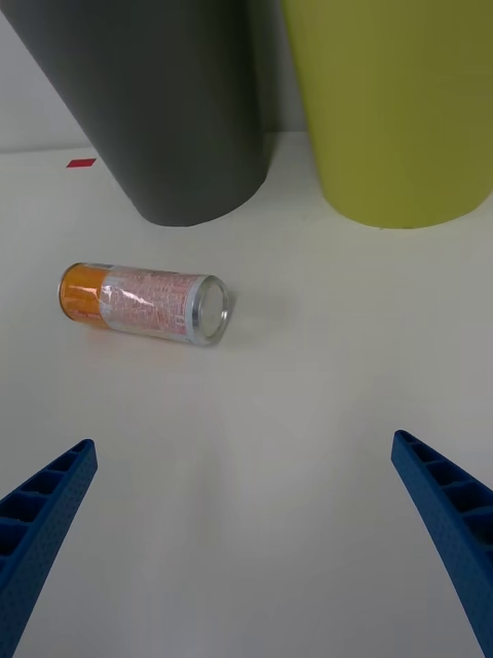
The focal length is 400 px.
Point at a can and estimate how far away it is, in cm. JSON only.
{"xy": [145, 302], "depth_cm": 29.4}
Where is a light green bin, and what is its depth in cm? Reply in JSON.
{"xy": [395, 102], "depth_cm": 25.3}
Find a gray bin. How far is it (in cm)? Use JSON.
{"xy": [153, 102], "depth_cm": 30.6}
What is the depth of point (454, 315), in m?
0.281
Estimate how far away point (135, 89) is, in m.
0.297
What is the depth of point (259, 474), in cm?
24.9
